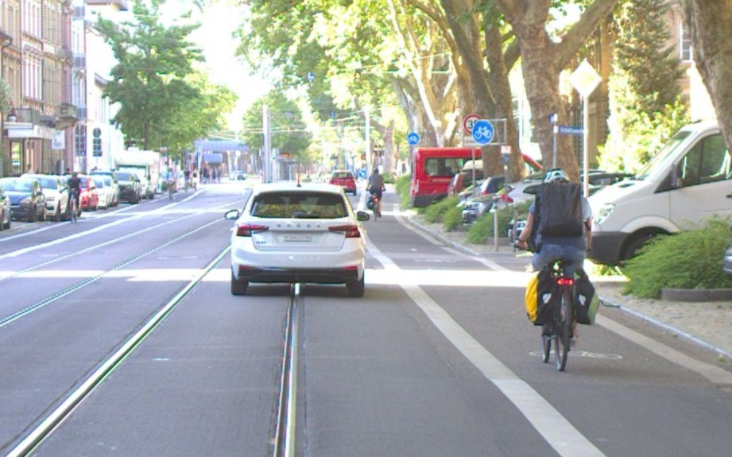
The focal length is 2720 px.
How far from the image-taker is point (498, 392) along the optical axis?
19.4m

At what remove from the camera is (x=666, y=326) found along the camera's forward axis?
1145 inches

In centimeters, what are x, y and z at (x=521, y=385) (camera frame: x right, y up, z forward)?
(114, -114, 1992)

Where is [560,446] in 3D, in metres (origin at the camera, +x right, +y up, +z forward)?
(1.10, -1.22, 15.46)

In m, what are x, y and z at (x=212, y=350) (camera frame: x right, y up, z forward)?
(-1.31, -1.04, 23.27)

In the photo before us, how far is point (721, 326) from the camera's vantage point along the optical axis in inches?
1095

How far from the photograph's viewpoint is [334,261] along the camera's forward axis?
33.6 metres

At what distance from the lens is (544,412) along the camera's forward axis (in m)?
17.8

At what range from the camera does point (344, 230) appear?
33536 mm

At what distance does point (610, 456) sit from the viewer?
596 inches

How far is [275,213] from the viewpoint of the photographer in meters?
33.8

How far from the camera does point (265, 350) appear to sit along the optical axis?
2329 cm
